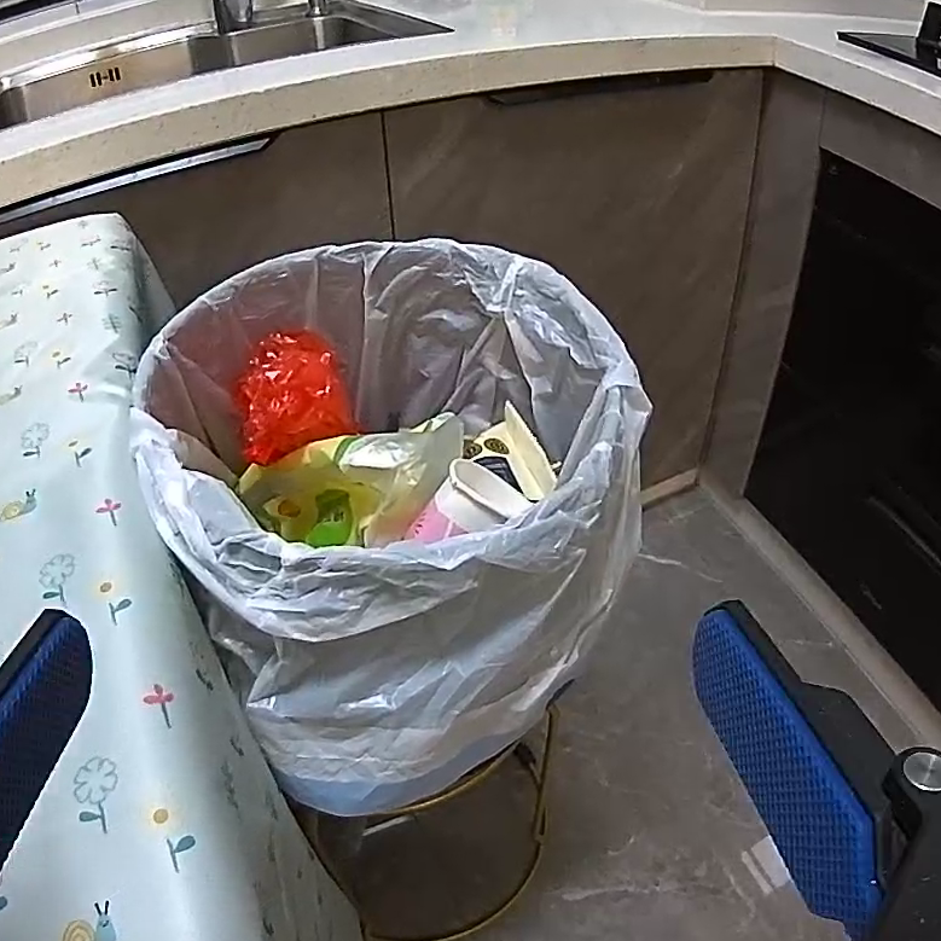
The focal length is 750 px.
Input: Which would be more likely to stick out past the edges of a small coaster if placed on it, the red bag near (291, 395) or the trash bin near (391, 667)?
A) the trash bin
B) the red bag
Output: A)
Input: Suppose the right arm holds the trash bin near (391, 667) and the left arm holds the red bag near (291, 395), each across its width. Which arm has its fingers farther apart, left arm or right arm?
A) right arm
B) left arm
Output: A)
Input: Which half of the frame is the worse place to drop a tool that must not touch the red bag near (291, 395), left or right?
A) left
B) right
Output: A)
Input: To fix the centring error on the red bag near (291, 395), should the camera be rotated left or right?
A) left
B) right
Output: A)
